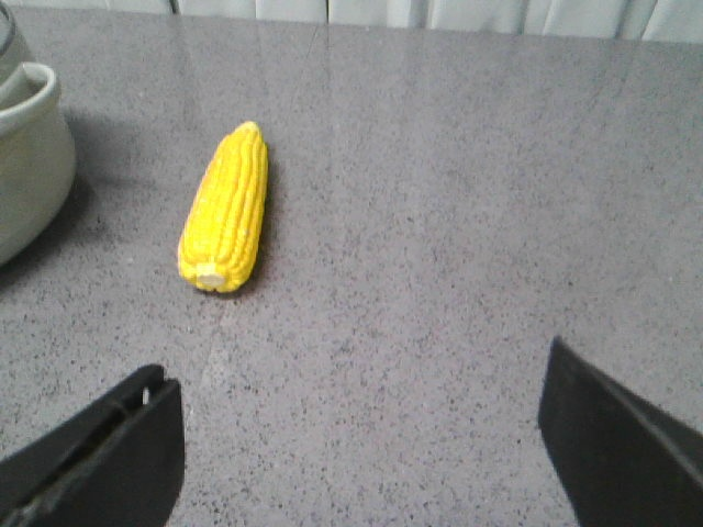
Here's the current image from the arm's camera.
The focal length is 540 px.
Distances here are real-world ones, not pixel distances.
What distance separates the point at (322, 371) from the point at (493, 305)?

~127 mm.

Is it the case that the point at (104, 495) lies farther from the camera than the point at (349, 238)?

No.

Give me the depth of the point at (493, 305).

~372 mm.

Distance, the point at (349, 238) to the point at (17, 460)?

~342 mm.

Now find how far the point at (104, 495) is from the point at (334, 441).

~230 mm.

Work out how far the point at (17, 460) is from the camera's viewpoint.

~78 mm.

